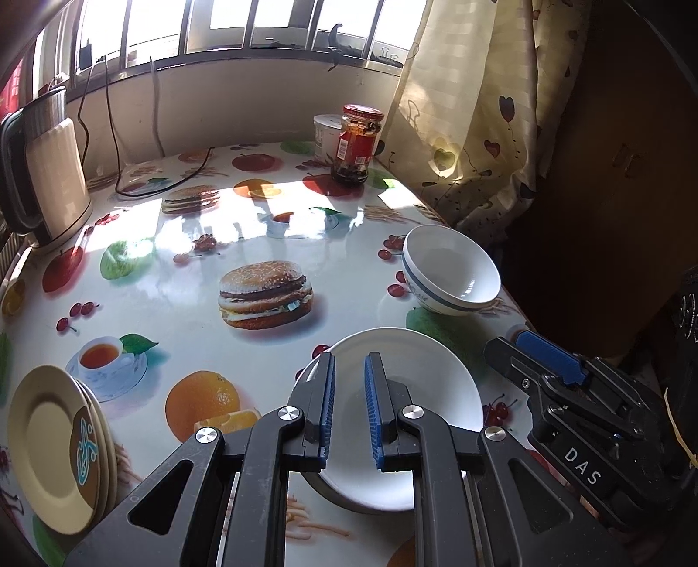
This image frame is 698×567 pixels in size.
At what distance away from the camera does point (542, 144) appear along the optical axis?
0.619 m

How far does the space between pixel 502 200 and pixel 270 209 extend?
1.705 feet

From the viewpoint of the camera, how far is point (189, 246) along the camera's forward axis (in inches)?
10.64

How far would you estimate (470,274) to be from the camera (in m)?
0.281

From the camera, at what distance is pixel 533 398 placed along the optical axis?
9.8 centimetres

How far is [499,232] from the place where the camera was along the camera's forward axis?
56.2 centimetres

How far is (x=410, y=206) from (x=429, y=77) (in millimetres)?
321

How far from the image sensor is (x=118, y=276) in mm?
220

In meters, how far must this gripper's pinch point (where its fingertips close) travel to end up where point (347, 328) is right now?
0.117

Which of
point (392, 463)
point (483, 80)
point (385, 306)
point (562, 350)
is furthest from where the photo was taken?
point (483, 80)

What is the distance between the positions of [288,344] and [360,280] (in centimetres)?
10.9

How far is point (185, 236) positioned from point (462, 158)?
1.870 feet

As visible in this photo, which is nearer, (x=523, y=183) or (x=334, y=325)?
(x=334, y=325)

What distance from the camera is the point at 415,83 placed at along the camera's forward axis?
43.7cm

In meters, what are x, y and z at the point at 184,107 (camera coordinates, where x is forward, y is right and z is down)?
(0.383, -0.342, -0.390)

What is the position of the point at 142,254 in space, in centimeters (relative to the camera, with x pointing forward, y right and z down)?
(24.7, -24.1, -4.4)

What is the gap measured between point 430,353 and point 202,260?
245 mm

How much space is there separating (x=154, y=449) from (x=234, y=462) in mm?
152

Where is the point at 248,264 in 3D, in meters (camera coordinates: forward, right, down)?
(0.273, -0.106, -0.030)

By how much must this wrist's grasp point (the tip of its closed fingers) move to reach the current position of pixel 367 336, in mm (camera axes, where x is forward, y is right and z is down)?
(28, 12, -9)

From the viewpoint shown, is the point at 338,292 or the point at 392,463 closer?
the point at 392,463

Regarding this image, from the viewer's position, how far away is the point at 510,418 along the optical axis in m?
0.212

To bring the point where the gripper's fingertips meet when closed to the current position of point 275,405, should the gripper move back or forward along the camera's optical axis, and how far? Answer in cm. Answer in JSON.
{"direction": "forward", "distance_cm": 5.7}

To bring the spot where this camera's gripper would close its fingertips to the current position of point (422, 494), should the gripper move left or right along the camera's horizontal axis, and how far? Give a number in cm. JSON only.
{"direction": "right", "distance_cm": 1.8}

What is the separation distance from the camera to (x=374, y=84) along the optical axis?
50.8cm

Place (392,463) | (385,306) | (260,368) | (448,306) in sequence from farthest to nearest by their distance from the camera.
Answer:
(385,306), (448,306), (260,368), (392,463)

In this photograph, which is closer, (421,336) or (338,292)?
(421,336)
